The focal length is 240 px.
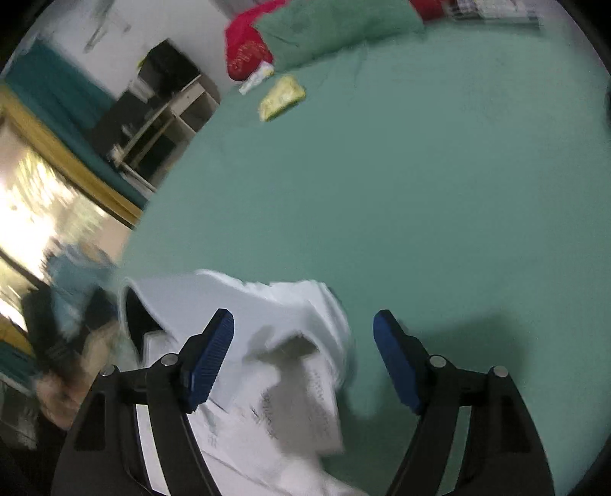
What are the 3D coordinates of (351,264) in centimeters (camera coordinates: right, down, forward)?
(3.3, 0.9, 16.5)

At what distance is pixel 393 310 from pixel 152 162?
1.868m

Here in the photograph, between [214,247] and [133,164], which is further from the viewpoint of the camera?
[133,164]

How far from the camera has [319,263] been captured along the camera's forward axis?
0.592 ft

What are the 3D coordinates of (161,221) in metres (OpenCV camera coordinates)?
(-0.338, -0.071, 0.475)

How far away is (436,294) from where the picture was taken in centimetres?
12.3

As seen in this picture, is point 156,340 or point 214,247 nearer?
point 156,340

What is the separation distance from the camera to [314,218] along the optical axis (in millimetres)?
207

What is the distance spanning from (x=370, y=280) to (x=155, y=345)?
0.231 meters

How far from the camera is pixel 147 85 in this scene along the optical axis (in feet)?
3.915

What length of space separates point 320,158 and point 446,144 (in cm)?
13.7

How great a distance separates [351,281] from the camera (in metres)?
0.159

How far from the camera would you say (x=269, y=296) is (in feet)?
0.614

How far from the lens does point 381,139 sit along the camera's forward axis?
0.697ft

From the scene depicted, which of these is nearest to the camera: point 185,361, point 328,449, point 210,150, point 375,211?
point 185,361

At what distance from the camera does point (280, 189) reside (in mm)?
260

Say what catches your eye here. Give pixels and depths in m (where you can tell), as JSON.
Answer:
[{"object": "garment", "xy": [267, 381], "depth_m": 0.149}, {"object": "bright window", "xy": [38, 213]}]

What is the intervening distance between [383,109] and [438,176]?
0.455 feet
